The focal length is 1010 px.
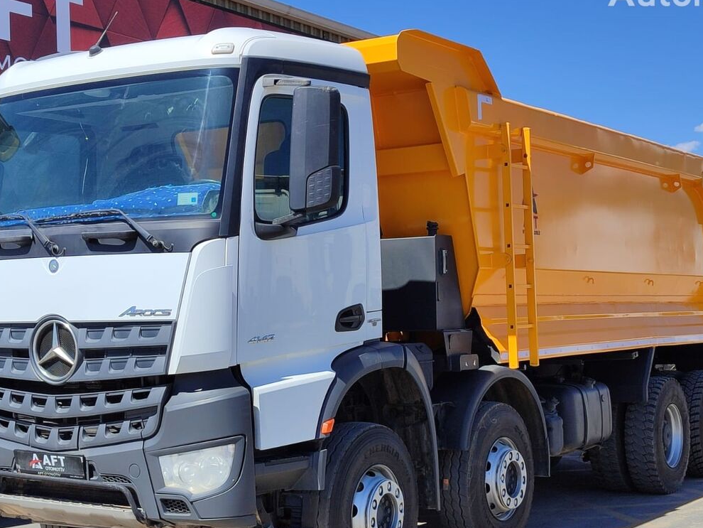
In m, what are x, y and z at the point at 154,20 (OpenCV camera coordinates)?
(-2.19, -2.70, 11.29)

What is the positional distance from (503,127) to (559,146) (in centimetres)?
115

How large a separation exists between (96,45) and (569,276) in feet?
15.3

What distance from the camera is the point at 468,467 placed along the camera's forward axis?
706cm

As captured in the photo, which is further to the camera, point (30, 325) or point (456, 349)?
point (456, 349)

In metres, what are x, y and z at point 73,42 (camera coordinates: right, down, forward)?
(-2.90, -2.31, 10.58)

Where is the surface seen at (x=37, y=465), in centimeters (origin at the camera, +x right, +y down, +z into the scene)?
(-170, 109, 541)

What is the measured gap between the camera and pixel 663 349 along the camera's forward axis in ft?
35.2

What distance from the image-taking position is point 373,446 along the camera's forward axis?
602 cm

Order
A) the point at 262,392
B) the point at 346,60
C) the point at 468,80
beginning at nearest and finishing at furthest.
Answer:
the point at 262,392
the point at 346,60
the point at 468,80

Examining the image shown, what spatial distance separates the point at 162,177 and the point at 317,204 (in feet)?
2.76

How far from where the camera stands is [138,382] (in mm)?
5206

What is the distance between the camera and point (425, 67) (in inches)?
280

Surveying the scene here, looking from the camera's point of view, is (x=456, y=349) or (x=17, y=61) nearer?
(x=456, y=349)

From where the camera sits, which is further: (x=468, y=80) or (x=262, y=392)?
(x=468, y=80)

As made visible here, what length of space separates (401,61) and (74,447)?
3333 mm

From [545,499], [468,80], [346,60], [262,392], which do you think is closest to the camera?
[262,392]

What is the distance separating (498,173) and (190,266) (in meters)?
3.34

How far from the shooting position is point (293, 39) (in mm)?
5948

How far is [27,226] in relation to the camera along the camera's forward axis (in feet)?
18.4

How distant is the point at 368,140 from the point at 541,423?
2919mm

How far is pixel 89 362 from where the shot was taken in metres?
5.26

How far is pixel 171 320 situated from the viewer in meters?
5.12
